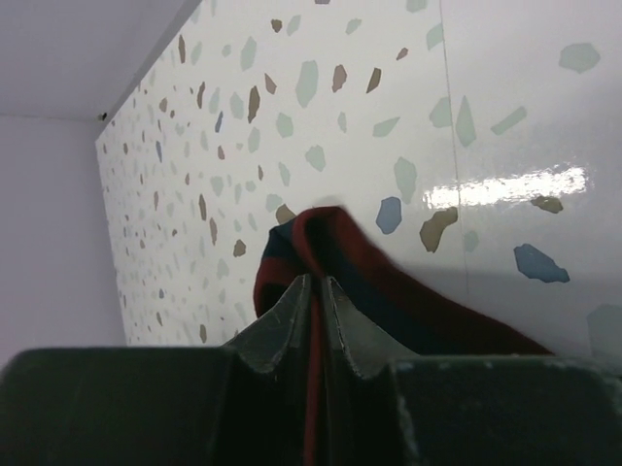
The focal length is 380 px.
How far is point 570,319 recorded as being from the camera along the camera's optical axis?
0.11 meters

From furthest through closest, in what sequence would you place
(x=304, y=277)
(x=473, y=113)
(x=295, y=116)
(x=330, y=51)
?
1. (x=295, y=116)
2. (x=330, y=51)
3. (x=304, y=277)
4. (x=473, y=113)

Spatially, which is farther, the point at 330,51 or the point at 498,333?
the point at 330,51

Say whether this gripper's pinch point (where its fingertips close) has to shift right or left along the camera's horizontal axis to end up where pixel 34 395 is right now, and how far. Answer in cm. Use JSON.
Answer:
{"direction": "left", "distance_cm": 2.2}

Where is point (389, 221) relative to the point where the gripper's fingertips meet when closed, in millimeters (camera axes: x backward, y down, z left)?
(-2, -25, -29)

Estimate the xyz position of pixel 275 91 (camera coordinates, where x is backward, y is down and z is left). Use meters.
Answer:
(-0.198, -0.077, 0.023)

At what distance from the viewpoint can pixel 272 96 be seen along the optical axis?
0.20 metres

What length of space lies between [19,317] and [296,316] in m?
0.62

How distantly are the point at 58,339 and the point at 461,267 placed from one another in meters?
0.64

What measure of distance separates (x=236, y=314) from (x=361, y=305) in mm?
139

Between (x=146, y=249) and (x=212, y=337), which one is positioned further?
(x=146, y=249)

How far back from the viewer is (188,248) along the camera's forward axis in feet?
1.08

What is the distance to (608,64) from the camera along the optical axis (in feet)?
0.30

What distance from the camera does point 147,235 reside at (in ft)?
1.39

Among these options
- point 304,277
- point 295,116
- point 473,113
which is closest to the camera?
point 473,113

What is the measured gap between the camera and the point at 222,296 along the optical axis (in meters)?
0.29

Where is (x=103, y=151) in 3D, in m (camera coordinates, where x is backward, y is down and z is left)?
(-0.544, -0.125, 0.309)

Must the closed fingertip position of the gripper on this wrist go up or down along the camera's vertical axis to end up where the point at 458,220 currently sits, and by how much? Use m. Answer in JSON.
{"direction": "up", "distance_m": 0.024}

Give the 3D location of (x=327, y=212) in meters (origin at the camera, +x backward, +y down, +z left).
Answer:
(-0.172, -0.012, -0.004)

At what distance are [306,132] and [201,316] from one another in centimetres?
20.7

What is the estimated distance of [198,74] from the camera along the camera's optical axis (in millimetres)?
266

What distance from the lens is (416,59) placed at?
13.2 cm

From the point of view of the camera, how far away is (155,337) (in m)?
0.46

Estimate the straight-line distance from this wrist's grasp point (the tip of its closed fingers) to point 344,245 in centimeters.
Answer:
2.5

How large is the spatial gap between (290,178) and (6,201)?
54.1 centimetres

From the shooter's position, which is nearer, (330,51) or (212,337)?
(330,51)

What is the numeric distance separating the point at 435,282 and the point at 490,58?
0.245 ft
